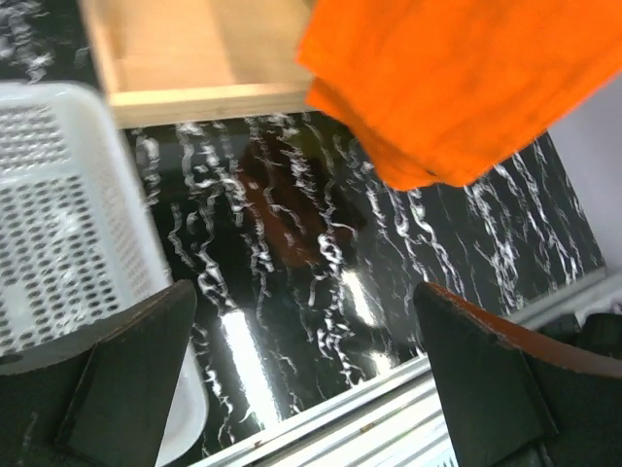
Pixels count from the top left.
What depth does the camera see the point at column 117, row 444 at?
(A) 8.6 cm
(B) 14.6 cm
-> A
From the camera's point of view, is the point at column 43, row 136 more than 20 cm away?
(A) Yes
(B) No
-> A
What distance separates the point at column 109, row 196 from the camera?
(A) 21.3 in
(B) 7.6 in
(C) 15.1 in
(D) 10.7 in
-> C
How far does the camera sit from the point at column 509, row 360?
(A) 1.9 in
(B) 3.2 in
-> B
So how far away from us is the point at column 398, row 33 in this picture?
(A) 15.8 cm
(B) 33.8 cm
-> B
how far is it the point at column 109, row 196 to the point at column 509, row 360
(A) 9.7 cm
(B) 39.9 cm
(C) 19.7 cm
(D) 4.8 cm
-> B
